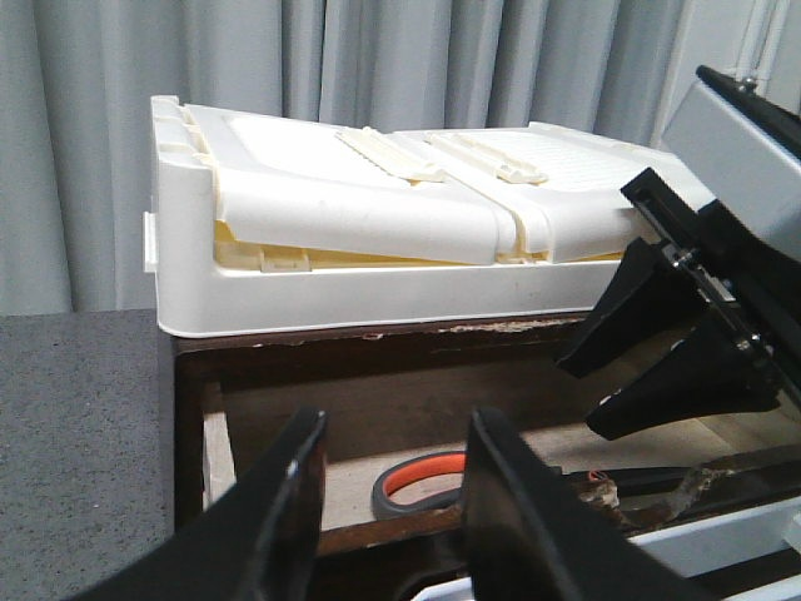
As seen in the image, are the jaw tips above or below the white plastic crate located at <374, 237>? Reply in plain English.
In the image, the jaw tips are below the white plastic crate located at <374, 237>.

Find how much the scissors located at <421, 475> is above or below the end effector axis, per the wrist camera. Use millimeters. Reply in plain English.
Viewed through the wrist-mounted camera, the scissors located at <421, 475> are displaced vertically from the gripper's boresight by 129 mm down.

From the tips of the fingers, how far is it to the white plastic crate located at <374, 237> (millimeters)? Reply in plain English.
The white plastic crate located at <374, 237> is located 164 mm from the end effector's fingertips.

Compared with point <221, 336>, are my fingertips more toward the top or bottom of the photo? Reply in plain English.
The fingertips are closer to the bottom edge than point <221, 336>.

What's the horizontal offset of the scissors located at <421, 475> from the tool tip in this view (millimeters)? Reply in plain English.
In the left-right direction, the scissors located at <421, 475> are displaced from the claw by 13 mm to the right.

